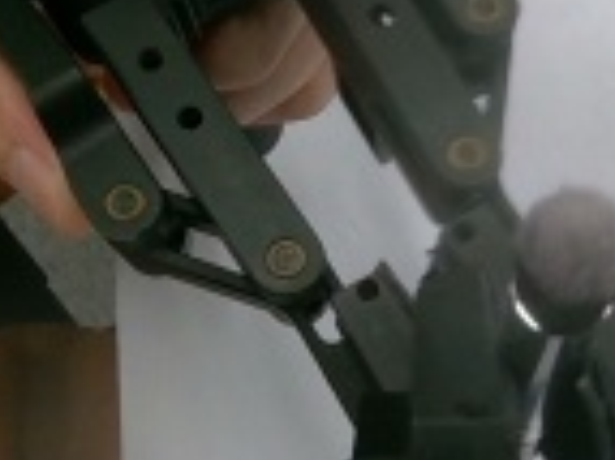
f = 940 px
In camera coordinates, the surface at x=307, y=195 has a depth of 30 cm.
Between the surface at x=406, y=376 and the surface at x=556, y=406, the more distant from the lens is the surface at x=406, y=376.
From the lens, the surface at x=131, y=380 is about 29 cm away.
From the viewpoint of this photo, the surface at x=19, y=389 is 42 cm away.
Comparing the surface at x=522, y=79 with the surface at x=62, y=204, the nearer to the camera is the surface at x=62, y=204.
